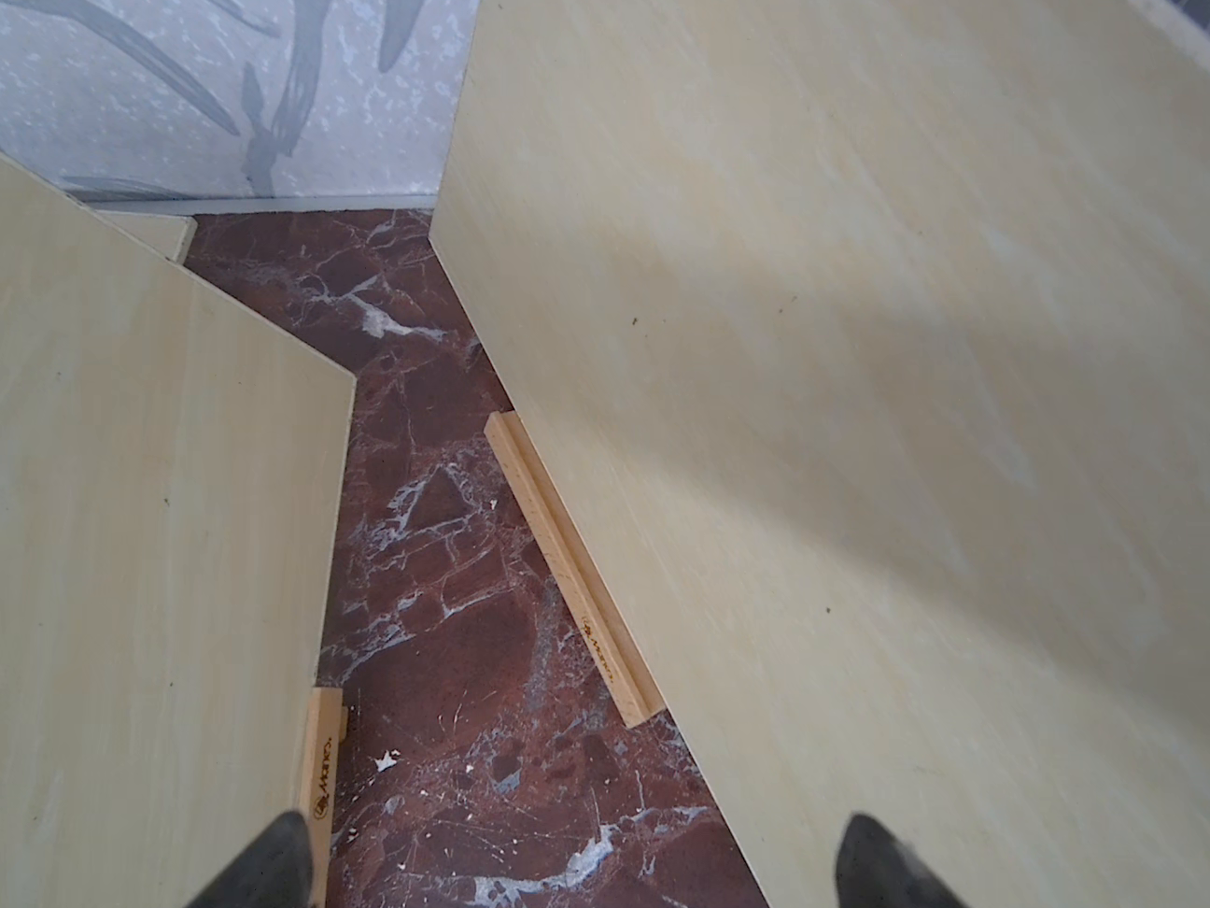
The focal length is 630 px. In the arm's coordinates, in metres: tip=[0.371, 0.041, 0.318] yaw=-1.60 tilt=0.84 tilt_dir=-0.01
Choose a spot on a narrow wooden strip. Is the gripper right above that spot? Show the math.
Narrow wooden strip: at (581, 584)
Spot straight below the gripper: (585, 770)
Offset right in the picture ≈ -0.002 m
Offset up in the picture ≈ 0.094 m
Picture right, in the arm's axes = (cos(yaw), sin(yaw)) = (cos(-1.60), sin(-1.60)) = (-0.029, -1.000)
Picture up, in the arm's axes = (-sin(yaw), cos(yaw)) = (1.000, -0.029)
Move = offset right × picture right + offset up × picture up = -0.002 × (-0.029, -1.000) + 0.094 × (1.000, -0.029) = (0.094, -0.001) m
Target = tip + move = (0.371, 0.041) + (0.094, -0.001) = (0.465, 0.040) m
Distance to move = √(0.094² + (-0.001)²) = 0.094 m
Lined up (within 0.02 m)? 0.094 ≥ 0.02, so no
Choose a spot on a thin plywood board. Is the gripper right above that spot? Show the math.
Thin plywood board: at (991, 370)
Spot straight below the gripper: (585, 770)
Offset right in the picture ≈ 0.116 m
Offset up in the picture ≈ 0.105 m
Picture right, in the arm's axes = (cos(yaw), sin(yaw)) = (cos(-1.60), sin(-1.60)) = (-0.029, -1.000)
Picture up, in the arm's axes = (-sin(yaw), cos(yaw)) = (1.000, -0.029)
Move = offset right × picture right + offset up × picture up = 0.116 × (-0.029, -1.000) + 0.105 × (1.000, -0.029) = (0.102, -0.119) m
Target = tip + move = (0.371, 0.041) + (0.102, -0.119) = (0.473, -0.078) m
Distance to move = √(0.102² + (-0.119)²) = 0.157 m
Lined up (within 0.02 m)? 0.157 ≥ 0.02, so no
